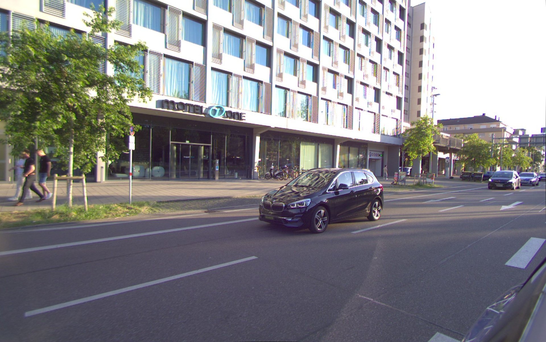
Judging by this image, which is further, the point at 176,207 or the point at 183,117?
the point at 183,117

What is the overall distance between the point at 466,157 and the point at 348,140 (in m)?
20.5

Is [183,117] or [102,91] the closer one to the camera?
[102,91]

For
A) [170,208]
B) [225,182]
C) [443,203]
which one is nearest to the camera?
[170,208]

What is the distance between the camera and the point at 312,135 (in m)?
29.0

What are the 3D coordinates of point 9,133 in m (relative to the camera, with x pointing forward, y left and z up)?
(7.12, 6.55, 0.82)

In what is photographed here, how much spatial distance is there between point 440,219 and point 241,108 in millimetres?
14848

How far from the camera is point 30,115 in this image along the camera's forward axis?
25.0 feet

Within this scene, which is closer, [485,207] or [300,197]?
[300,197]

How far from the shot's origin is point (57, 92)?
25.3ft

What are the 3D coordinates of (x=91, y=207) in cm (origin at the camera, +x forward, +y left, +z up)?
(901, 568, -122)

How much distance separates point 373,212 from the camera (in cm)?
846

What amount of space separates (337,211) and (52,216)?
7741 millimetres

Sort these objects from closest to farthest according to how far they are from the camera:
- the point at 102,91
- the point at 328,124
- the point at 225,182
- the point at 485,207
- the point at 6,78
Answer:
the point at 6,78
the point at 102,91
the point at 485,207
the point at 225,182
the point at 328,124

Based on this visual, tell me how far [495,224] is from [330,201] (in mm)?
4889

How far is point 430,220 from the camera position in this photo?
8412 mm

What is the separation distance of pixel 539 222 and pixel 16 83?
48.1 ft

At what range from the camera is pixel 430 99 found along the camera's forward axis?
220ft

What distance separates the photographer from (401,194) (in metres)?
17.5

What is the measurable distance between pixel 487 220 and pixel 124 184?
52.6ft

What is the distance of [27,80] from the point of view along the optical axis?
23.5 feet

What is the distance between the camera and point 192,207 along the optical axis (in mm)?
10464

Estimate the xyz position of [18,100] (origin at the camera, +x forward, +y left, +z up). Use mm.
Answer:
(6854, 6090, 1566)
